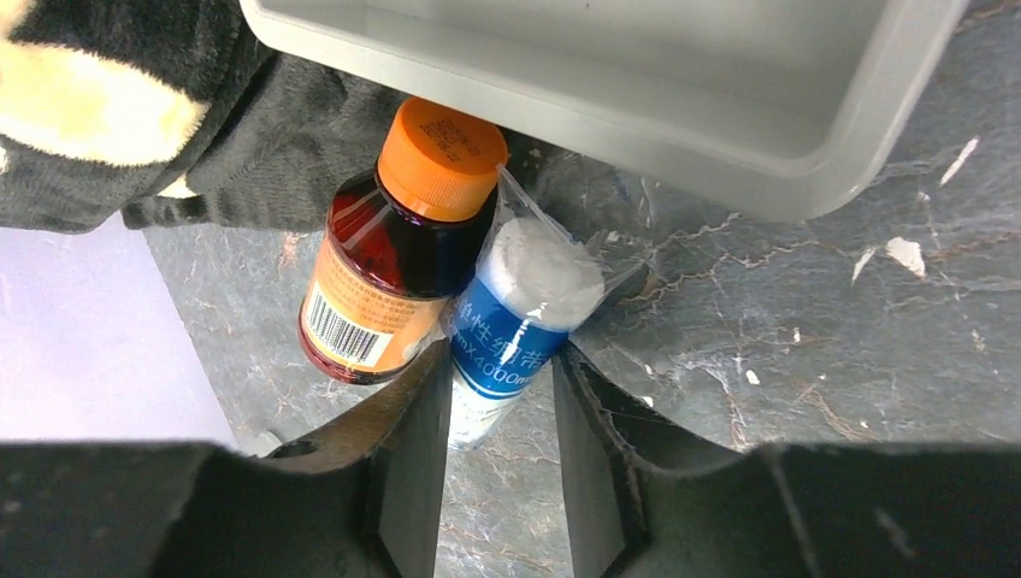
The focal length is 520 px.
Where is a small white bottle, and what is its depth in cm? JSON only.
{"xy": [530, 298], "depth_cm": 12.0}
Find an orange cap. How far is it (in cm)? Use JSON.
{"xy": [444, 147], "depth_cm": 11.6}
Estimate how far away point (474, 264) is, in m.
0.134
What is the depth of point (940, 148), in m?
0.085
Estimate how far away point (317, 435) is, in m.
0.082
